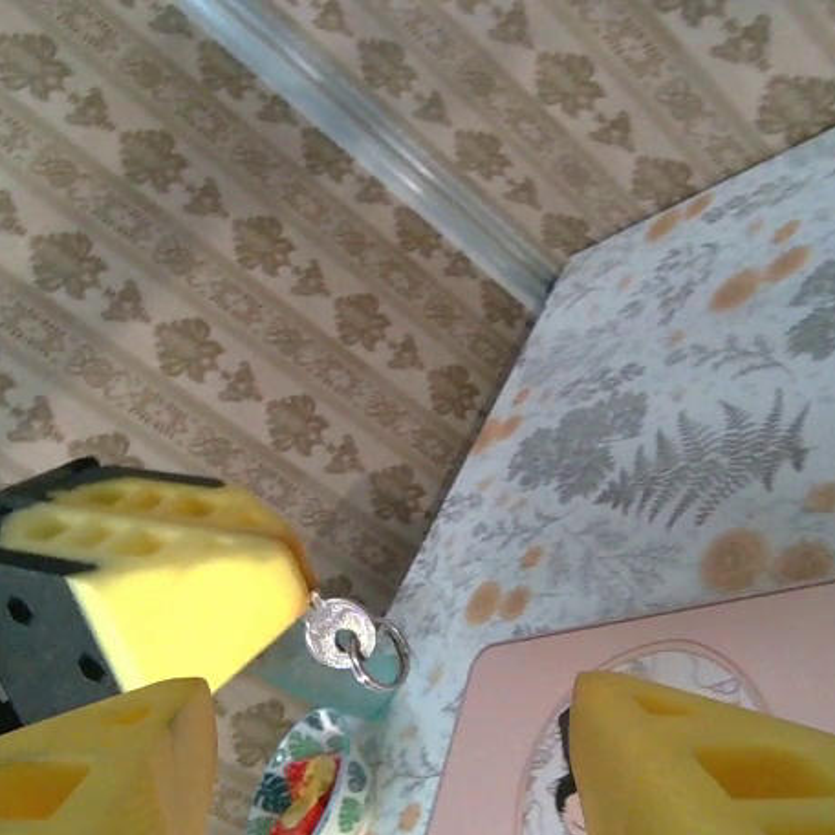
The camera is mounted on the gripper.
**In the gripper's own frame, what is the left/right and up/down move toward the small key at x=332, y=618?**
0.011 metres to the left, then 0.021 metres down

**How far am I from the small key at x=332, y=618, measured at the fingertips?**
approx 0.050 metres

